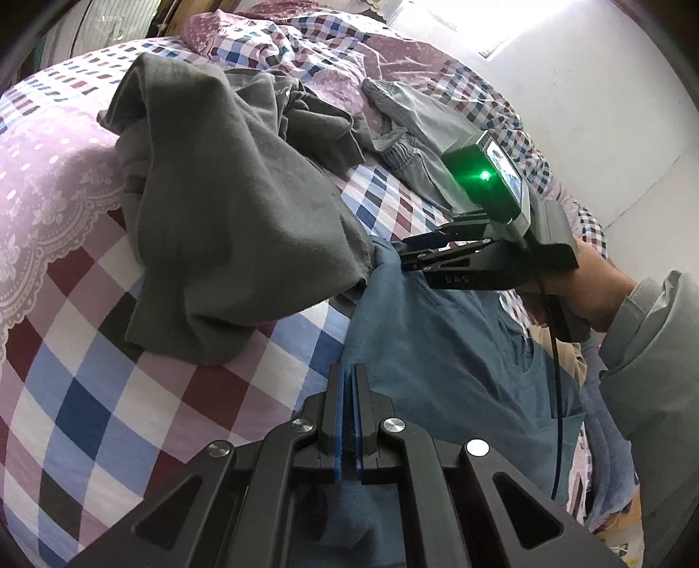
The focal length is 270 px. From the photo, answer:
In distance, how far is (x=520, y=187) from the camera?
16.0 centimetres

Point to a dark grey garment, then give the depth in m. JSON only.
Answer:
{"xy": [226, 219], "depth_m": 0.088}

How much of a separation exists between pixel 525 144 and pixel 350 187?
2.585 ft

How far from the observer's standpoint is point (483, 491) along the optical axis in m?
0.047

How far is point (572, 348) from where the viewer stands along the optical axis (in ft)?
1.232

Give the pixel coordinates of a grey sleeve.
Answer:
(655, 372)

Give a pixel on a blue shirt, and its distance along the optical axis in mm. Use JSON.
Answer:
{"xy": [437, 350], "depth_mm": 218}

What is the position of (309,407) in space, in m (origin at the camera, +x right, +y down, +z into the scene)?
(-0.013, 0.039, 0.095)

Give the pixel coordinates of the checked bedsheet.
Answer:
(87,393)

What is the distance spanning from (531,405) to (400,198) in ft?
1.201

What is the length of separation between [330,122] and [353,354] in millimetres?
249

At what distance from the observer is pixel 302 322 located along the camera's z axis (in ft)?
0.487

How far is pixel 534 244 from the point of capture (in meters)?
0.159

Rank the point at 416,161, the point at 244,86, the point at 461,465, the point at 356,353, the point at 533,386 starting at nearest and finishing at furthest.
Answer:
the point at 461,465 < the point at 356,353 < the point at 244,86 < the point at 533,386 < the point at 416,161

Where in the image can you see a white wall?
(611,109)

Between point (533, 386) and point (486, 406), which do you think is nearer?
point (486, 406)

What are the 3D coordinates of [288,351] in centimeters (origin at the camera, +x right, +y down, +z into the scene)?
(-2.8, 2.5, 13.5)

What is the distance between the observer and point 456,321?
259 millimetres

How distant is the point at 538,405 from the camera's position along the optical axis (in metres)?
0.316

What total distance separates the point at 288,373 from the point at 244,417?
0.106 ft

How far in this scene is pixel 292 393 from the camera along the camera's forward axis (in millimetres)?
125

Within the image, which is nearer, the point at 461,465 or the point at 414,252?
the point at 461,465
